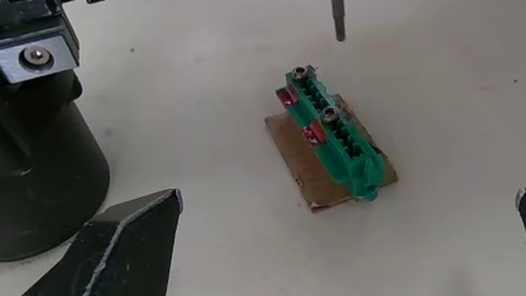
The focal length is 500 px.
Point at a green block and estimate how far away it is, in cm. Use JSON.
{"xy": [350, 157], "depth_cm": 14.1}
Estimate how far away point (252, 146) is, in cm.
16.0
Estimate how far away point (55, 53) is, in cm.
10.1
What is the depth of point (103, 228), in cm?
7.3
